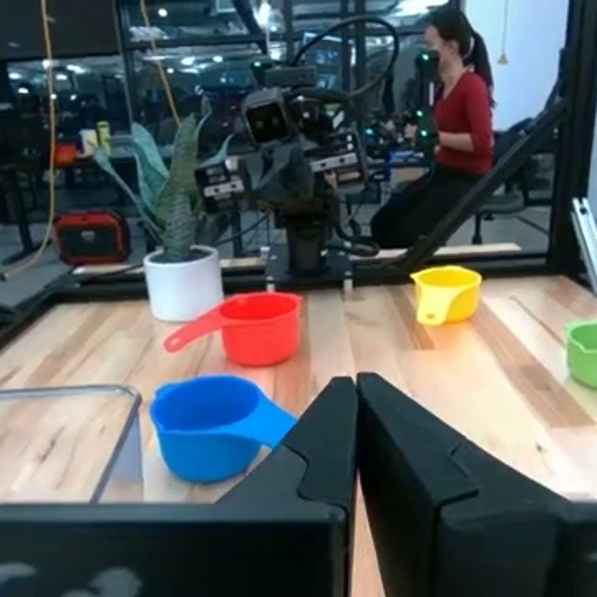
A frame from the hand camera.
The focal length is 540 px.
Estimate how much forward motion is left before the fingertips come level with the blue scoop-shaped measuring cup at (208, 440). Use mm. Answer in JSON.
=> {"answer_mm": 208}
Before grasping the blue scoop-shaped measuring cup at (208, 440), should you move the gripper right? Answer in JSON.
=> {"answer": false}
